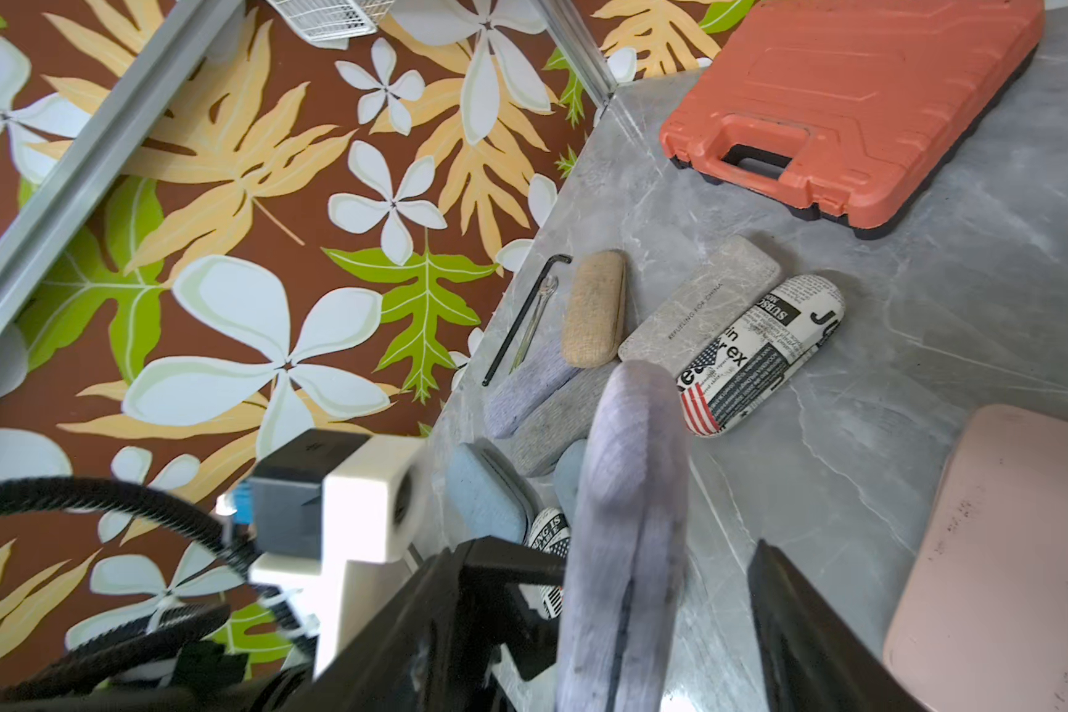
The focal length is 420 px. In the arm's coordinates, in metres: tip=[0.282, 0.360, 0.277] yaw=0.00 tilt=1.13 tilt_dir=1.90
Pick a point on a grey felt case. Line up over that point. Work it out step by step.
Grey felt case: at (737, 271)
Going straight down, the gripper lands at: (630, 583)
Error right in the image ≈ 0.007 m
Error up in the image ≈ 0.244 m
Image right, in the arm's axes = (cos(yaw), sin(yaw)) = (cos(0.00), sin(0.00)) = (1.000, 0.000)
Image up, in the arm's axes = (-sin(yaw), cos(yaw)) = (0.000, 1.000)
Move = error right * image right + error up * image up = 0.007 * (1.000, 0.000) + 0.244 * (0.000, 1.000) = (0.007, 0.244) m
New position = tip + move = (0.282, 0.360) + (0.007, 0.244) = (0.289, 0.604) m
Length of the move = sqrt(0.007^2 + 0.244^2) = 0.244 m
Lined up before moving (within 0.02 m)? 0.244 >= 0.02, so no
